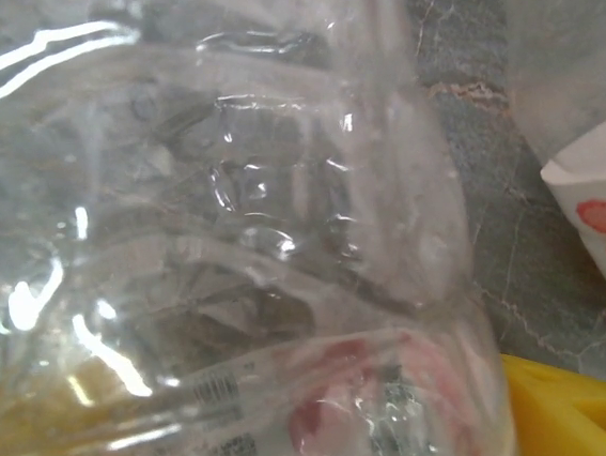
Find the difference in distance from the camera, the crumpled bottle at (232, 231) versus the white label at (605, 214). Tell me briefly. The crumpled bottle at (232, 231) sits 3.0 cm further back.
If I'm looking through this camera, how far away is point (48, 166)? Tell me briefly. Roughly 9.7 cm from the viewpoint.
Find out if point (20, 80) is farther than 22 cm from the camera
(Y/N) N
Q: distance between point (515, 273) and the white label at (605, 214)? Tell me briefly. It comes to 3.3 cm.
